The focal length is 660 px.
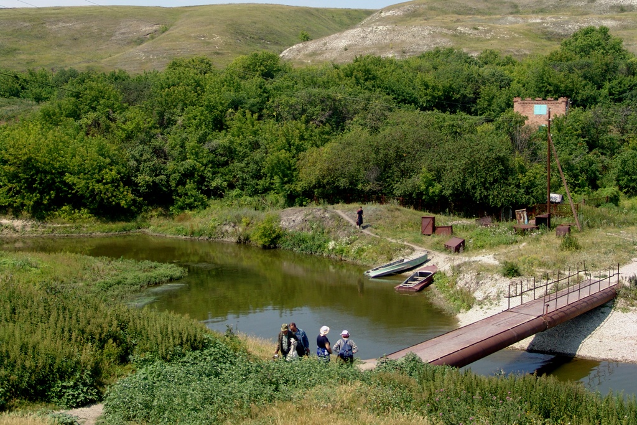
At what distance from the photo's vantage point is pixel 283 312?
2736cm

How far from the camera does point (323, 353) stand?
16188 millimetres

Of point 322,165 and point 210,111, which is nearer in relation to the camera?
point 322,165

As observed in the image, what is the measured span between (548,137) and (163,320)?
83.2ft

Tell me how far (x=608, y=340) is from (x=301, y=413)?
13.9 metres

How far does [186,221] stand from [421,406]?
3556cm

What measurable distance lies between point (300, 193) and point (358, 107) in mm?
12605

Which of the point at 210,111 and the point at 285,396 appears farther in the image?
the point at 210,111

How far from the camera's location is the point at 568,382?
582 inches

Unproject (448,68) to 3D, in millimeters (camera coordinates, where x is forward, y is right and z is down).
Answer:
(68688, 13664, -15066)

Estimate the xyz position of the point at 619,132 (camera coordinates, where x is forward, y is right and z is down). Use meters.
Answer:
(53.12, 24.39, -6.46)

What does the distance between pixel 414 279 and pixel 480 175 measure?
12.3m

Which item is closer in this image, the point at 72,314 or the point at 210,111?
the point at 72,314

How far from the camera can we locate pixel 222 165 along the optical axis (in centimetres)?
5147

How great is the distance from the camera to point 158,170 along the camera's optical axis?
1953 inches

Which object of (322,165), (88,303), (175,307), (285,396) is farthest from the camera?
(322,165)

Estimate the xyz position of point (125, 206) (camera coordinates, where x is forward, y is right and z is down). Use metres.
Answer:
(47.25, -13.89, -0.45)

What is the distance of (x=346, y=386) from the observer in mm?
13805

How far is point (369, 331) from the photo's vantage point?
24234 mm

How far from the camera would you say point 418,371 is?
14969 millimetres

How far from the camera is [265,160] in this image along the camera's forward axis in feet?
164

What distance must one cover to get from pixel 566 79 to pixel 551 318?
46.4m

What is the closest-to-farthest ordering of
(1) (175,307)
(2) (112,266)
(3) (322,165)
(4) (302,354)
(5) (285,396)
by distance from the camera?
1. (5) (285,396)
2. (4) (302,354)
3. (1) (175,307)
4. (2) (112,266)
5. (3) (322,165)
